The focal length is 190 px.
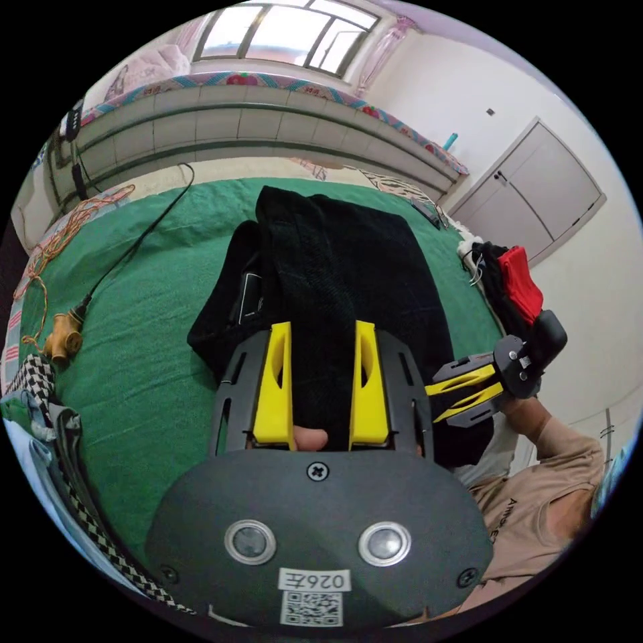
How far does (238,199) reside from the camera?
337 mm

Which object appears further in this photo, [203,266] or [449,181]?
[449,181]

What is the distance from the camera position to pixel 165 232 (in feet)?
0.834

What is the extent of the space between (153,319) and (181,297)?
0.054 m

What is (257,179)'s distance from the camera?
1.276ft

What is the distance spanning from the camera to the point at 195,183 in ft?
1.065

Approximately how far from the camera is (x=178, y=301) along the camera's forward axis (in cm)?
23.0

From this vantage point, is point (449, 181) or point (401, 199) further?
point (449, 181)

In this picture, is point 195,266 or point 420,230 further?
point 420,230

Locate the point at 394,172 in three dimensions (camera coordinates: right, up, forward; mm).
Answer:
(640, 1402, 1304)

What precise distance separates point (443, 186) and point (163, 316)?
2810mm

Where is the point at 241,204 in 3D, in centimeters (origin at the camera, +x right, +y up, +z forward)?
(-17.8, 26.4, 33.5)

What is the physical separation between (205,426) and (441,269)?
2.277 feet

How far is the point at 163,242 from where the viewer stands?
25.3 centimetres

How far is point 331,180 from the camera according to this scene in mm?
539

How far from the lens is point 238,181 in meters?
0.360

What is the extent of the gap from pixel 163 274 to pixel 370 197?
631 mm

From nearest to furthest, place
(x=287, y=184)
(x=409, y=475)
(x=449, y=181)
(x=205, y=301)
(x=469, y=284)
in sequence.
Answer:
(x=409, y=475) → (x=205, y=301) → (x=287, y=184) → (x=469, y=284) → (x=449, y=181)

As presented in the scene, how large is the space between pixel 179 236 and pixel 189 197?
0.118 metres

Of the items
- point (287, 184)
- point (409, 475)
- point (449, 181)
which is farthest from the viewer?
point (449, 181)

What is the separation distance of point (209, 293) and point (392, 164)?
1822 millimetres

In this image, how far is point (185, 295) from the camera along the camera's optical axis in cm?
23.8

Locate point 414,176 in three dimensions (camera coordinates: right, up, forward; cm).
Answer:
(92.0, 151.6, 141.1)
